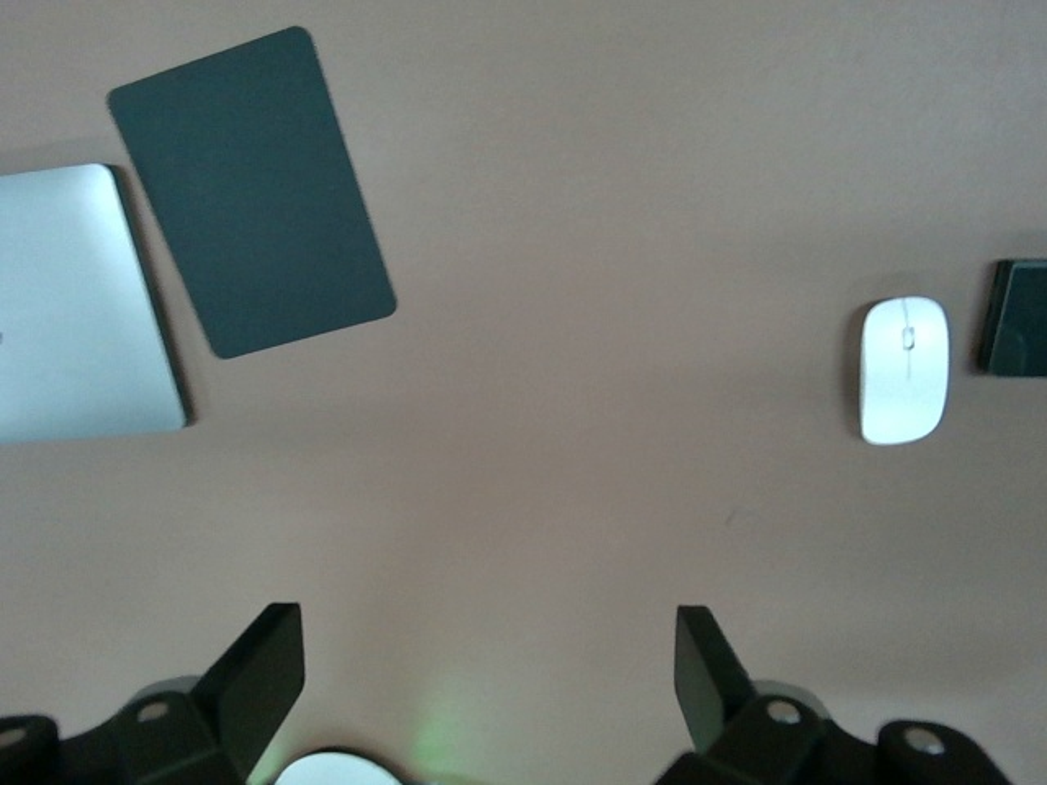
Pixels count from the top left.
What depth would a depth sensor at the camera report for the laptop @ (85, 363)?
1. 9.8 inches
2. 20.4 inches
2

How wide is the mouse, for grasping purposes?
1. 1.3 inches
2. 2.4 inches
2

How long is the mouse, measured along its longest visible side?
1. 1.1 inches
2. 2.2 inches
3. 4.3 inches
3

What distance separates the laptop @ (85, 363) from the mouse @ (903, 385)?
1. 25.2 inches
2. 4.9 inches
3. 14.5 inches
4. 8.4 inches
1

